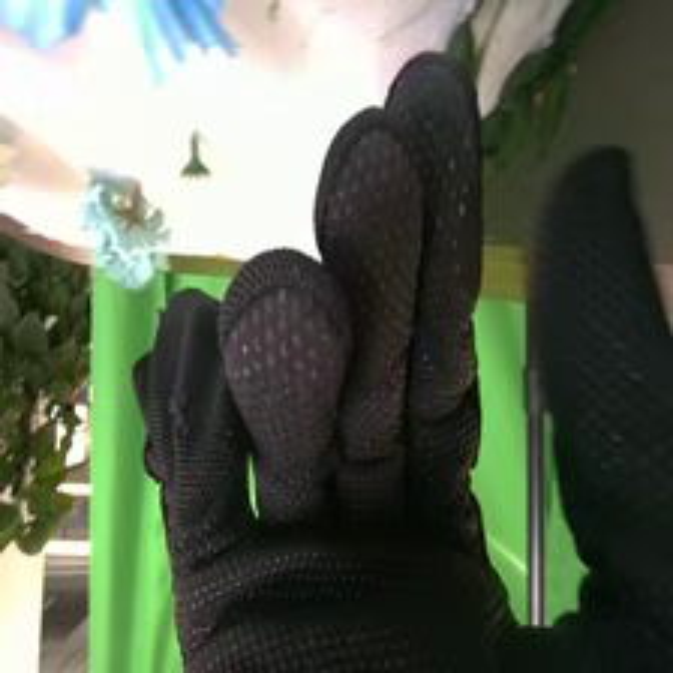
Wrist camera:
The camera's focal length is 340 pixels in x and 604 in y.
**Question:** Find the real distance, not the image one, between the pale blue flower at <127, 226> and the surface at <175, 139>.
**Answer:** 5.2 centimetres

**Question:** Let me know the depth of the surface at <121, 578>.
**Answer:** 116.3 centimetres

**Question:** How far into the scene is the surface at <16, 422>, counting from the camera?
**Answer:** 228.8 centimetres

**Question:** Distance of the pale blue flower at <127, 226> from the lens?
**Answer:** 17.9 centimetres

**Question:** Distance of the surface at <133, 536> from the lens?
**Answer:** 117.2 centimetres

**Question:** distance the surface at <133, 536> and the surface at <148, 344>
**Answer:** 38.0 centimetres

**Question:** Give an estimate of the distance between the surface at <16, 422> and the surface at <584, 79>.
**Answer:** 317.2 centimetres

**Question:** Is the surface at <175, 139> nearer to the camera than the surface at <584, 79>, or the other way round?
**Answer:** the surface at <584, 79>

